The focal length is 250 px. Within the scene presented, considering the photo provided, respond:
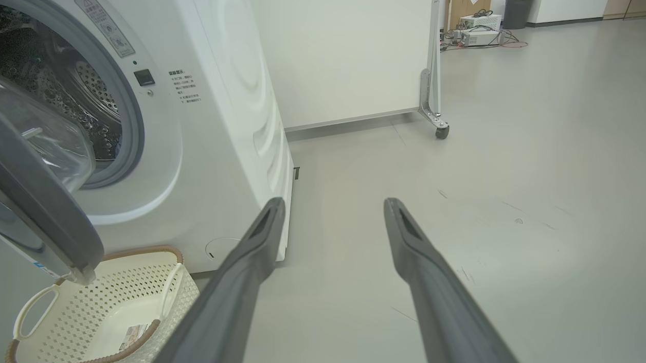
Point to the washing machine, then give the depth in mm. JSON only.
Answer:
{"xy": [227, 126], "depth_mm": 403}

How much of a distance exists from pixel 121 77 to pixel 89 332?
54.8cm

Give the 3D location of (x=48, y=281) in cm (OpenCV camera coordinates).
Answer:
(-78.0, 28.2, 66.2)

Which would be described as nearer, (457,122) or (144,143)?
(144,143)

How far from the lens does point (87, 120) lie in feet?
2.234

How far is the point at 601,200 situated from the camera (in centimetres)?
64.8

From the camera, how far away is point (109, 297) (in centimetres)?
55.8

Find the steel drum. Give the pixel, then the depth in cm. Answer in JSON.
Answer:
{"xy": [93, 100], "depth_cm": 71.5}

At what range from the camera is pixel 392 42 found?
95.0cm

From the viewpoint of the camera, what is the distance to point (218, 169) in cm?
44.2

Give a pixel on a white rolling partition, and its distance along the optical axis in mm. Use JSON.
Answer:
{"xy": [432, 74], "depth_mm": 1036}

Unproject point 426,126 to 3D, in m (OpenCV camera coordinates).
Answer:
(0.455, -0.242, 1.130)

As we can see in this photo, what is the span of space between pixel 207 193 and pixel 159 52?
9.08 inches

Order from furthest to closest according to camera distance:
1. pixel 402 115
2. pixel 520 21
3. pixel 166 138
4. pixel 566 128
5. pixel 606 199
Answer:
pixel 520 21, pixel 402 115, pixel 566 128, pixel 606 199, pixel 166 138

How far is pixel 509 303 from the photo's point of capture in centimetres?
47.6

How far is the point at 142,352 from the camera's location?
0.378 meters

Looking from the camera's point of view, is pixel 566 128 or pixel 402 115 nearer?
pixel 566 128

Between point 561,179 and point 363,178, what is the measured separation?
600mm

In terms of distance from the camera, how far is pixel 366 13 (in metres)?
0.893

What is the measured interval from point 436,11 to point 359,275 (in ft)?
3.030

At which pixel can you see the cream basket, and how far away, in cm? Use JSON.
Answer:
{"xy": [186, 290], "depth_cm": 48.4}
